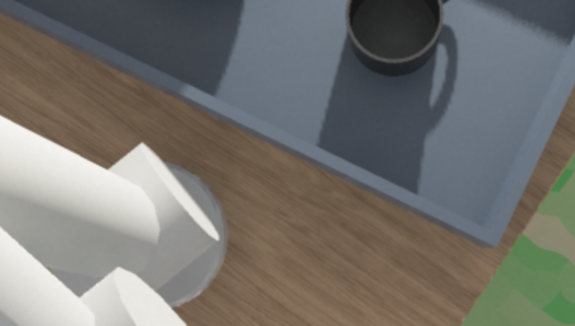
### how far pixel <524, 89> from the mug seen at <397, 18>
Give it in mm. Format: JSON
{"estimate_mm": 143}

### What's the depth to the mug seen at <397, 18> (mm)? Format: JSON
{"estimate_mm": 1089}

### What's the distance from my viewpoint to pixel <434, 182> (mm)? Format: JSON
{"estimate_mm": 1077}

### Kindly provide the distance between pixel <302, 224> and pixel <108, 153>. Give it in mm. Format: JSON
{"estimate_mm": 206}

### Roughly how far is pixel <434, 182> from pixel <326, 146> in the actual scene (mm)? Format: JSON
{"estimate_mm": 111}

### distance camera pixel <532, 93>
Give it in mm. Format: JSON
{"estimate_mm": 1075}

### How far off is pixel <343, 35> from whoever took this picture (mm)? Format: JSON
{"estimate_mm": 1097}

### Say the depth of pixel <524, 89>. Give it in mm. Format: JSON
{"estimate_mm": 1076}

